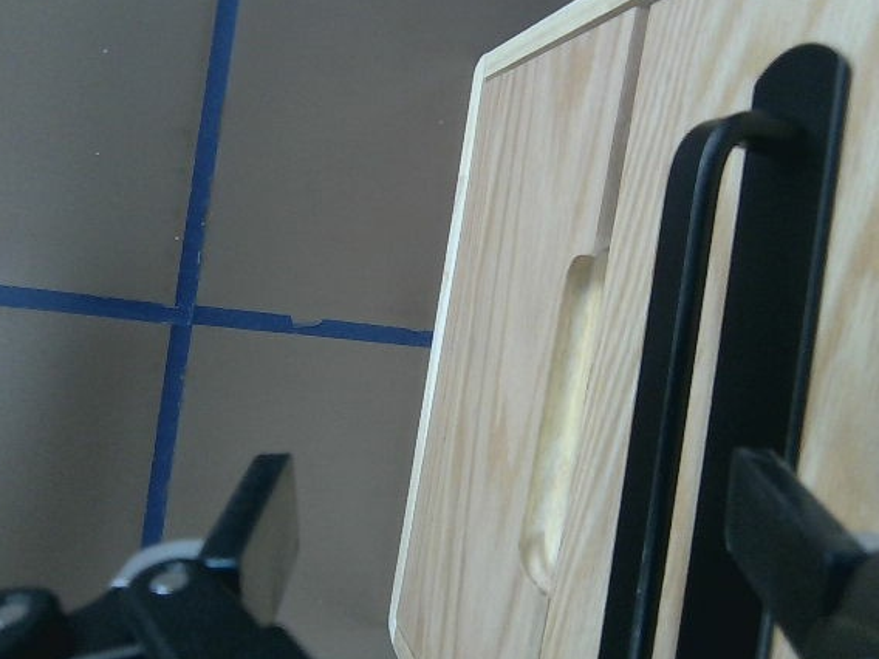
- the handle @ [791, 126] fingertip range (centimeters): 10.9
